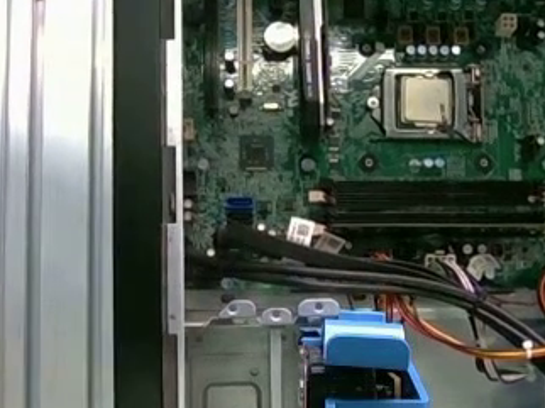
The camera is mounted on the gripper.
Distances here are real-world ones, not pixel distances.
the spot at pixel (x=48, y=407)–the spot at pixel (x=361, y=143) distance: 263 millimetres
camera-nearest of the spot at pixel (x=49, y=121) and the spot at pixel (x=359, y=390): the spot at pixel (x=359, y=390)
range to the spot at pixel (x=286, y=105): 438 millimetres
